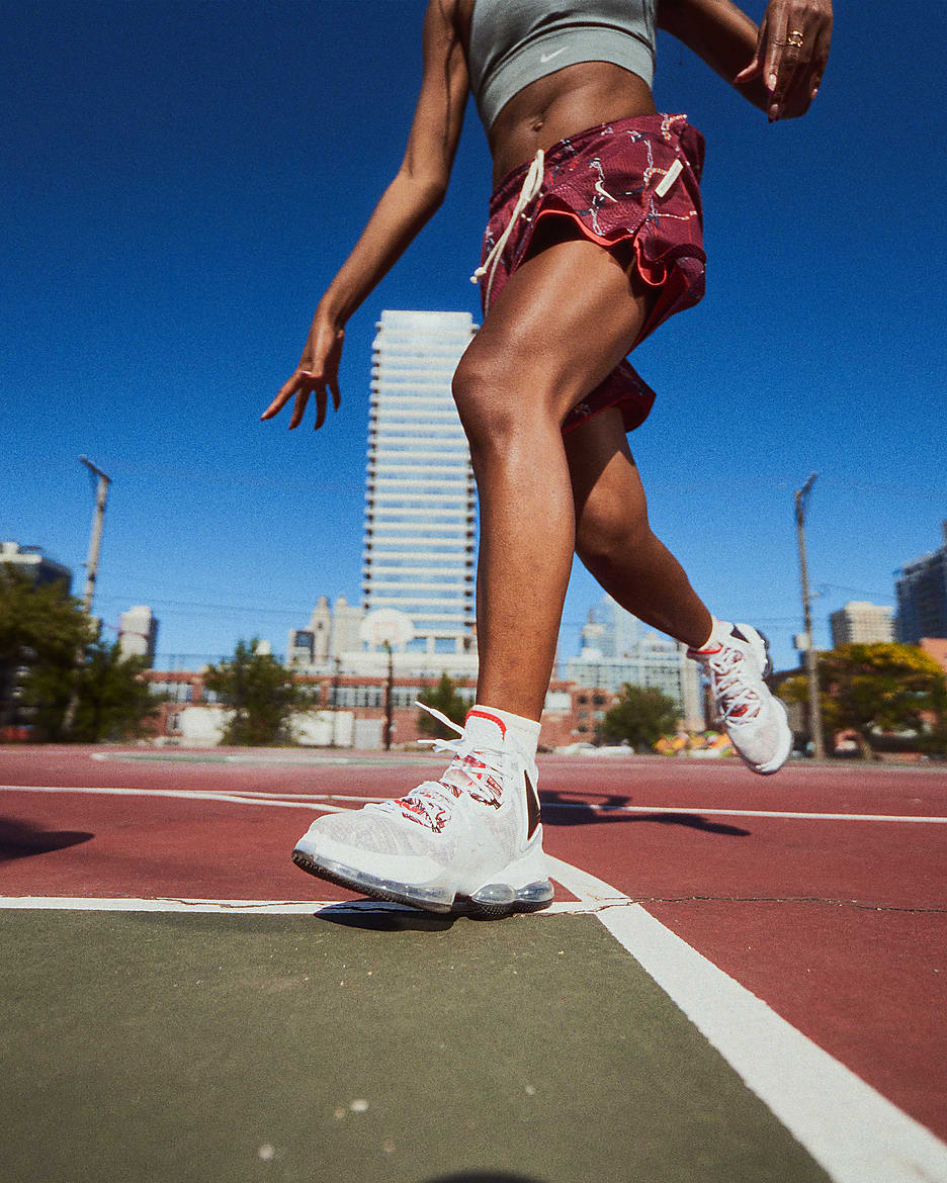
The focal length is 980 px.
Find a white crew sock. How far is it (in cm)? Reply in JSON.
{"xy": [502, 730], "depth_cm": 106.6}
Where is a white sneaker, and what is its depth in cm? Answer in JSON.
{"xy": [446, 833], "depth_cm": 97.3}
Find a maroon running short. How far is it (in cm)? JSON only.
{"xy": [620, 223], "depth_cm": 123.6}
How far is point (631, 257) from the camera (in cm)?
125.2
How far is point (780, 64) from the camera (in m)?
1.27
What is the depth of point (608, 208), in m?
1.24
